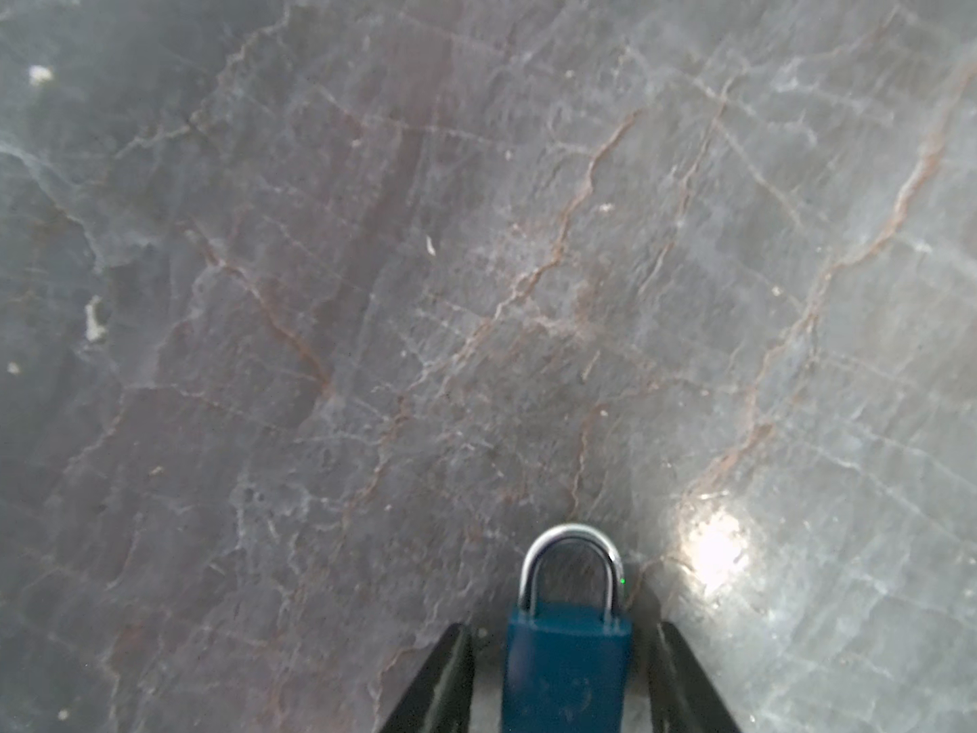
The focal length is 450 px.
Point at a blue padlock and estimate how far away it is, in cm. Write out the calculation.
Location: (562, 693)
Edges: (506, 636), (631, 644)
Size in the image = √((631 - 506)² + (644 - 636)²) = 125 px
Physical size ≈ 2.5 cm
Depth = focal length × physical size / size in the image = 450 × 2.5 / 125 = 9.0 cm
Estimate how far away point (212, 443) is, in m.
0.096
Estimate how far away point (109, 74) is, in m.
0.092
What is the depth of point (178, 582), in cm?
9.8
